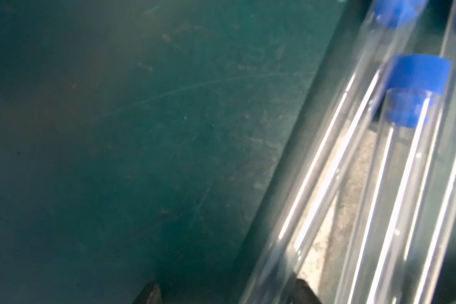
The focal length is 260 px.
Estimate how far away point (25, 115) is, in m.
0.09
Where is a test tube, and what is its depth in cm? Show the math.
Location: (369, 288)
Opposite edges: (362, 195), (417, 209)
Apparent size = sqrt((417 - 362)^2 + (209 - 195)^2) = 57 px
Actual size ≈ 2.0 cm
Depth = focal length * actual size / apparent size = 260 * 2.0 / 57 = 9.1 cm
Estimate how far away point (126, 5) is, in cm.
8.8
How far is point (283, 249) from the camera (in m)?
0.10
